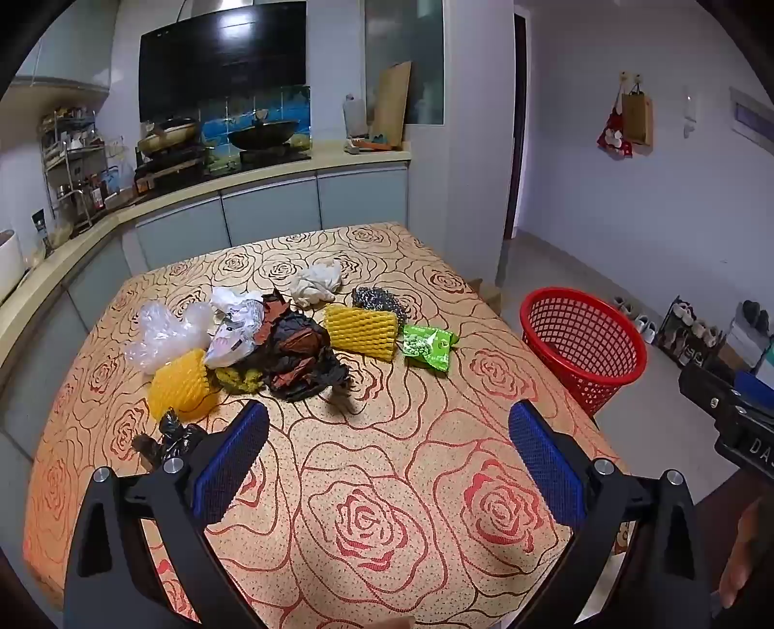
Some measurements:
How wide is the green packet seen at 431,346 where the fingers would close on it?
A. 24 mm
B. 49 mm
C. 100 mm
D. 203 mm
B. 49 mm
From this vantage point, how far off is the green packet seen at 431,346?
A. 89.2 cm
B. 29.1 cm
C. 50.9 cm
B. 29.1 cm
